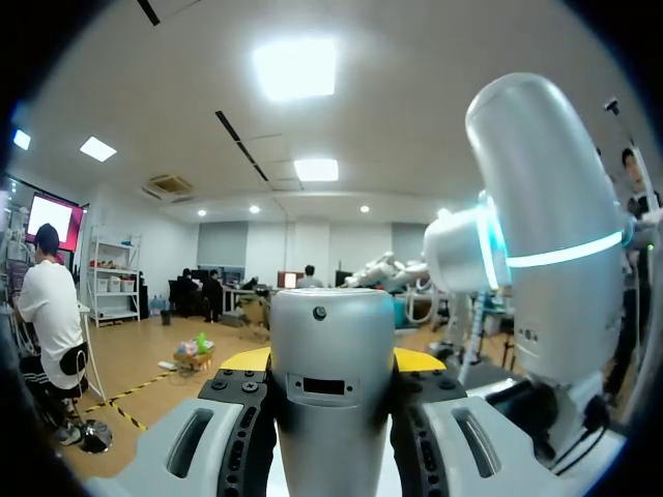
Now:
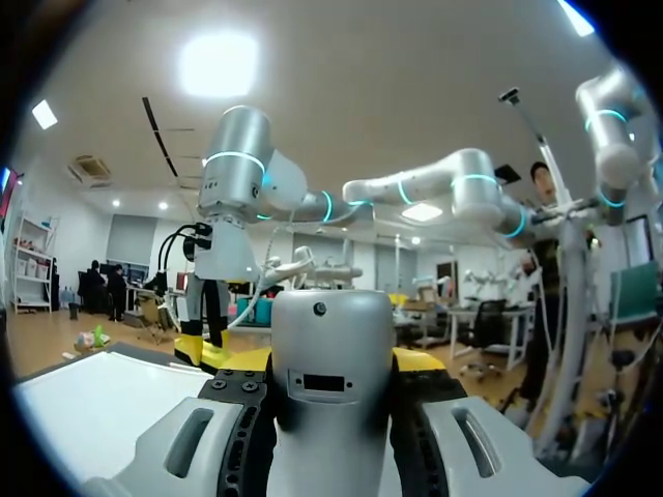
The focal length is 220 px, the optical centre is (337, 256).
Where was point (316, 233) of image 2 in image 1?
[414, 221]
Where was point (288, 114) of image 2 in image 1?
[381, 108]
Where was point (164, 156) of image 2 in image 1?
[251, 164]
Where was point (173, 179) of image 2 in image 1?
[264, 184]
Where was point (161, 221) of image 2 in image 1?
[253, 223]
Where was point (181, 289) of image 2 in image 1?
[282, 287]
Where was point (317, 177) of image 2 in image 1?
[415, 167]
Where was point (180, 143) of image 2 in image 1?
[268, 149]
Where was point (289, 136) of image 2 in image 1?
[384, 129]
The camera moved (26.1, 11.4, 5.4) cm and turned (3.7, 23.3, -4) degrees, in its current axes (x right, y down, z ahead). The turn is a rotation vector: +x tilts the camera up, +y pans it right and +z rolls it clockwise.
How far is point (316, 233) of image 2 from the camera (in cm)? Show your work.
Match in image 1: (414, 221)
Lens distortion: small
Corrected for the turn = (414, 221) rotated by (-3.7, -23.3, 4) degrees = (323, 239)
Parallax in x = 323 − 316 = 7 px, too small to triangulate
Depth ≈ 517.4 cm
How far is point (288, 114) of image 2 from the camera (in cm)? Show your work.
Match in image 1: (381, 108)
Lens distortion: too large to triangulate
Depth ≈ 183.1 cm
